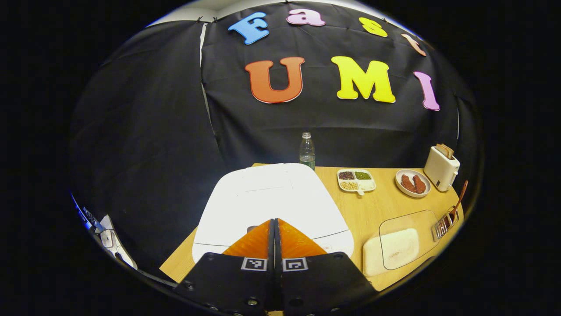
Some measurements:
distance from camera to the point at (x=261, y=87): 65 centimetres.
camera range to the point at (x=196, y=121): 67 centimetres.
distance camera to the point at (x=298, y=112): 67 centimetres.
